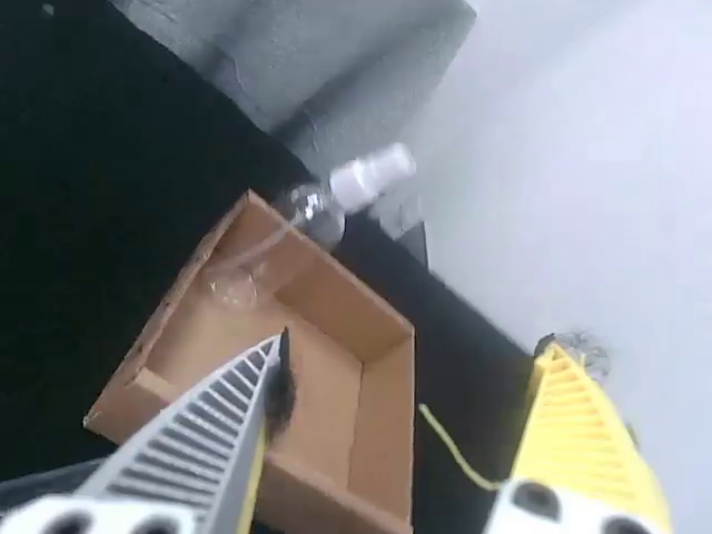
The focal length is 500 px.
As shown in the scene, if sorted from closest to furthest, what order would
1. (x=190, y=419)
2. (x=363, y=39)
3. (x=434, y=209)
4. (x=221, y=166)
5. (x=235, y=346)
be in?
(x=190, y=419) < (x=235, y=346) < (x=221, y=166) < (x=363, y=39) < (x=434, y=209)

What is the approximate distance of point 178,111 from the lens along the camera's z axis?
427 mm

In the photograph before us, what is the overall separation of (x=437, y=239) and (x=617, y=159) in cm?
71.7

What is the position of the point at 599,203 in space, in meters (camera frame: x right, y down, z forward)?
(0.396, -0.091, 0.788)

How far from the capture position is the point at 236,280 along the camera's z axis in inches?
12.34

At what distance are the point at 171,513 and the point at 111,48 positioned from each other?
43.5 centimetres

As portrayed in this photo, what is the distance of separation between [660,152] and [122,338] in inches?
28.49

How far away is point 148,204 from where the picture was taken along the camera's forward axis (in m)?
0.342

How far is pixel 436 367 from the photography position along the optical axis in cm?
46.1

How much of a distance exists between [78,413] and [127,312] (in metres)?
0.065

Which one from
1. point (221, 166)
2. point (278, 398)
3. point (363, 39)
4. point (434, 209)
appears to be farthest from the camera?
point (434, 209)

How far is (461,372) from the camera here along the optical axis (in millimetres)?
489

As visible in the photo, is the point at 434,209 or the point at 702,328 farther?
the point at 434,209

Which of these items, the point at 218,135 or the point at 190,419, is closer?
the point at 190,419

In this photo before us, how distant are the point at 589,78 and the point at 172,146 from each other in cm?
60.0

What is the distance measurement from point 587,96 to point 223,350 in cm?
66.7

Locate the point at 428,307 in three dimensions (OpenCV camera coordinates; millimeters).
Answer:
(87, 48, 519)

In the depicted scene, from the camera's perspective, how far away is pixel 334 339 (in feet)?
1.267

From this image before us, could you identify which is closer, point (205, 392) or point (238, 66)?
point (205, 392)

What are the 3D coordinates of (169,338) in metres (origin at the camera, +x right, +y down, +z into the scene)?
(-0.098, 0.044, 0.285)

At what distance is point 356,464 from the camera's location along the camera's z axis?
1.039 ft

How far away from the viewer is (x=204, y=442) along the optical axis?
91mm

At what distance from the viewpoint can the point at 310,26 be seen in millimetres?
588
